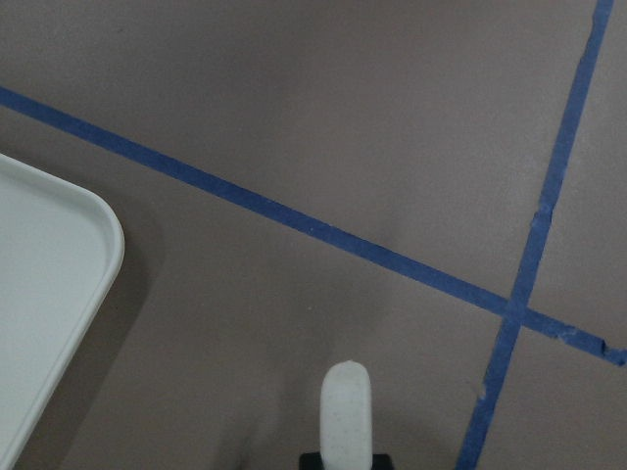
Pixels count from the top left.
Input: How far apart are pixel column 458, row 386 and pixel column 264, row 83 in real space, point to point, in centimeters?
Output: 19.5 centimeters
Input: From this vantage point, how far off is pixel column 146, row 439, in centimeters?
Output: 21.4 centimeters
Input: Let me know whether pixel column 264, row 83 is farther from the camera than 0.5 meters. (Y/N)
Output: N
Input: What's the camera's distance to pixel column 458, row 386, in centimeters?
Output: 22.4 centimeters
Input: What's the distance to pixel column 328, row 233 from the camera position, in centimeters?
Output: 24.2 centimeters
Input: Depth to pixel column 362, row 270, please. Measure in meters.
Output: 0.237 meters
